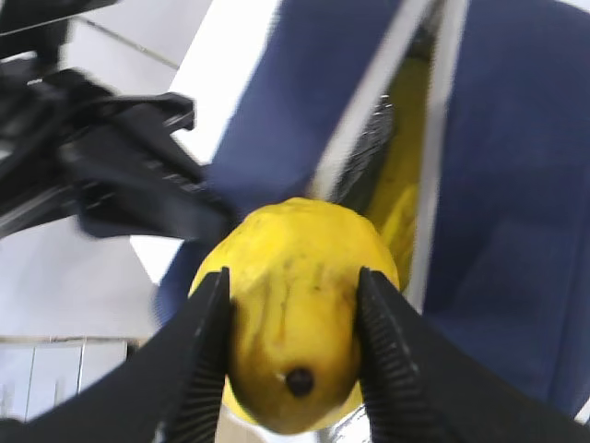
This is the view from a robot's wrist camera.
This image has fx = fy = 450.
sensor-to-point at (289, 354) distance (m) ... 0.10
the point at (200, 296) range from camera (m) ... 0.10
camera-to-pear seen at (295, 313) distance (m) ... 0.10
